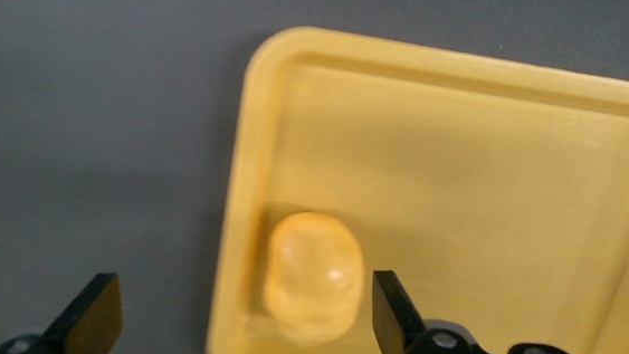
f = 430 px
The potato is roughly 66 mm across.
